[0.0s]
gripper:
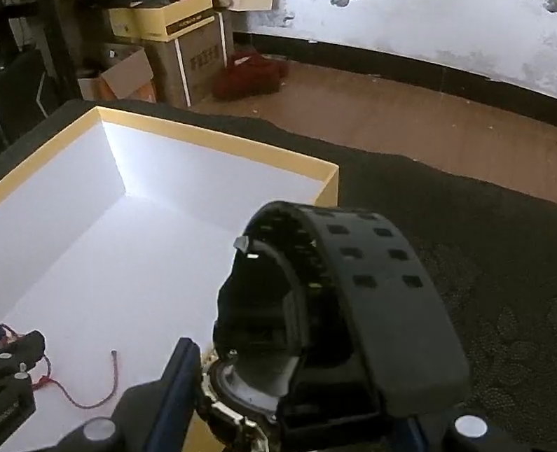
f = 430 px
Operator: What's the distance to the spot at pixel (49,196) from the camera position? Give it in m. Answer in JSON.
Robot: {"estimate_m": 0.342}
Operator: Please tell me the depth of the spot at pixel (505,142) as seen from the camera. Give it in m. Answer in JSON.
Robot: {"estimate_m": 1.236}
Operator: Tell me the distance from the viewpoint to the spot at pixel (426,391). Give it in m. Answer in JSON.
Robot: {"estimate_m": 0.078}
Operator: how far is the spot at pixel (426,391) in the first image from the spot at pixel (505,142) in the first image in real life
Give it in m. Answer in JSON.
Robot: {"estimate_m": 1.389}
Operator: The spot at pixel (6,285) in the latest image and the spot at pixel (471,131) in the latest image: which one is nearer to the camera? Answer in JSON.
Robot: {"estimate": "spot at pixel (6,285) in the latest image"}
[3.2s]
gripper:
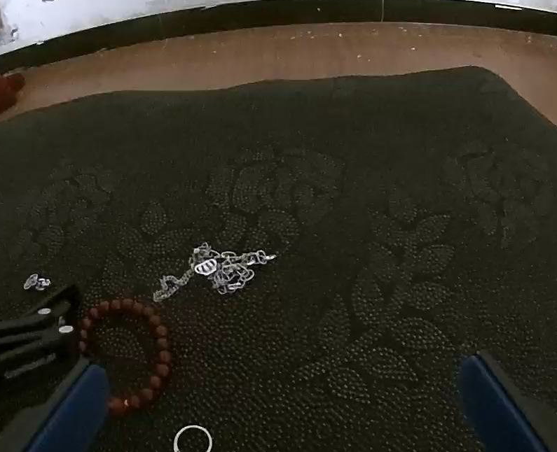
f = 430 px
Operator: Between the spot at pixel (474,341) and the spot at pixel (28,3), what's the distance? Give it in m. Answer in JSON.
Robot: {"estimate_m": 1.753}
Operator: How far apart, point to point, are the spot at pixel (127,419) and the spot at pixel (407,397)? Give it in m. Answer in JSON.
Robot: {"estimate_m": 0.142}
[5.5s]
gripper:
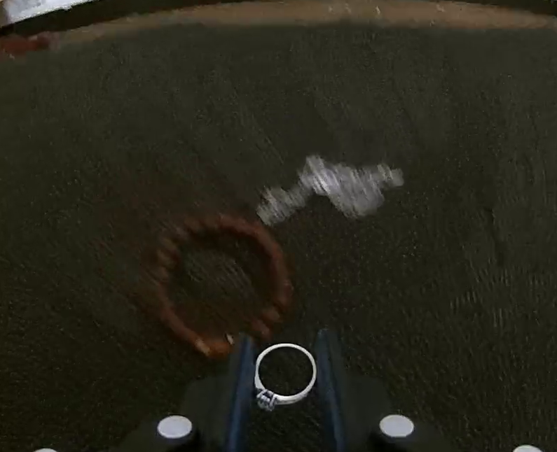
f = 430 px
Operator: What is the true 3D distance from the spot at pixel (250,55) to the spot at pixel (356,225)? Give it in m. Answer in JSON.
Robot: {"estimate_m": 0.170}
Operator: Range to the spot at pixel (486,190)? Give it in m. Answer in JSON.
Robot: {"estimate_m": 0.205}
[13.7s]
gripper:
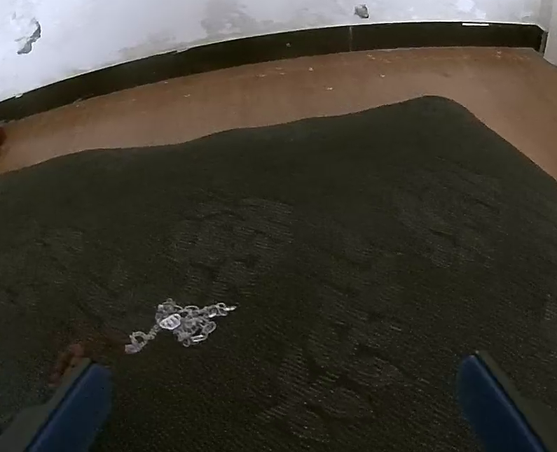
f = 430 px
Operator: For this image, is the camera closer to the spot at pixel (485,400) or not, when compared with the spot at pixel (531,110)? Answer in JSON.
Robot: {"estimate": true}
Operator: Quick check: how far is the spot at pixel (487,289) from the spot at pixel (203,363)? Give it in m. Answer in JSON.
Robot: {"estimate_m": 0.179}
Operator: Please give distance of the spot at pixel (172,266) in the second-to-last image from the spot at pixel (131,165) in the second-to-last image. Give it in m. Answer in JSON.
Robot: {"estimate_m": 0.080}
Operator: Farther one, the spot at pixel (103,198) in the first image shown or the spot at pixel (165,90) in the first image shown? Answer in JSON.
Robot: {"estimate": "spot at pixel (165,90) in the first image shown"}
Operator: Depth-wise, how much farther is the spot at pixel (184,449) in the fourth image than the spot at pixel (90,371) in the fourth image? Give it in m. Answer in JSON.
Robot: {"estimate_m": 0.103}
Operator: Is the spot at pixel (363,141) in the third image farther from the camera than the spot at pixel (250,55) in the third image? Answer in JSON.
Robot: {"estimate": false}
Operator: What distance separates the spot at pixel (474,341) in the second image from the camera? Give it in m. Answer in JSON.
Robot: {"estimate_m": 0.207}
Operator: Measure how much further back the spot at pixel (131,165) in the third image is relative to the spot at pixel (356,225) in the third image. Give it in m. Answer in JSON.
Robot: {"estimate_m": 0.039}
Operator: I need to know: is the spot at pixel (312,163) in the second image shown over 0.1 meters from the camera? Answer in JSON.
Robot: {"estimate": true}
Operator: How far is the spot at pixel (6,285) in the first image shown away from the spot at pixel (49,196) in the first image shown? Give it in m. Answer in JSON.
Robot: {"estimate_m": 0.089}
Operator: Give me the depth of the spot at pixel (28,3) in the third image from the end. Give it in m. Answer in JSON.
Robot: {"estimate_m": 1.269}
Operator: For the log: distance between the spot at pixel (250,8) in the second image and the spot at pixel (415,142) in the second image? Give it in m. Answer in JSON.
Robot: {"estimate_m": 1.283}
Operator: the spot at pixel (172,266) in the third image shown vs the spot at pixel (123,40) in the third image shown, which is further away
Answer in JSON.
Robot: {"estimate": "spot at pixel (123,40) in the third image shown"}
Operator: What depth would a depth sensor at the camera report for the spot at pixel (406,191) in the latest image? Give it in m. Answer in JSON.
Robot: {"estimate_m": 0.313}
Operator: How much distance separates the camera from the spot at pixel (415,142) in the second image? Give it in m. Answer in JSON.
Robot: {"estimate_m": 0.309}
